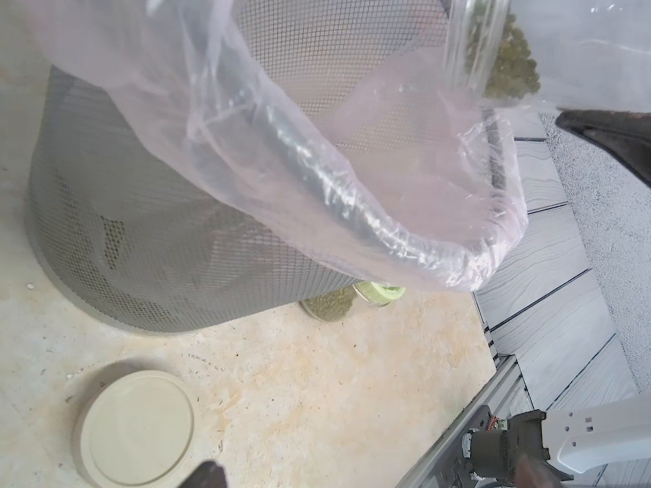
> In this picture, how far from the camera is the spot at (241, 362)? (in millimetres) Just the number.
365
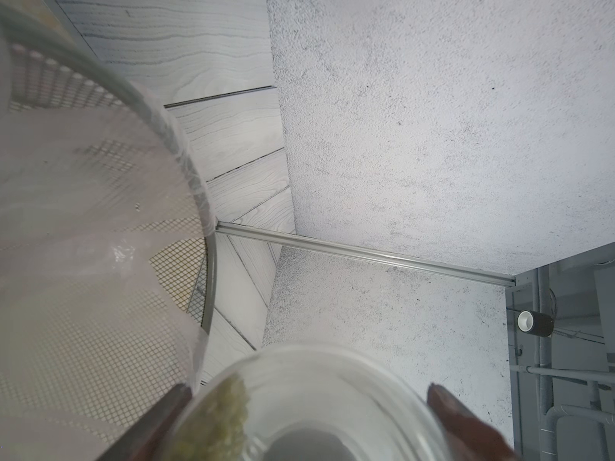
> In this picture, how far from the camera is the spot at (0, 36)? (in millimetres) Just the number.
77
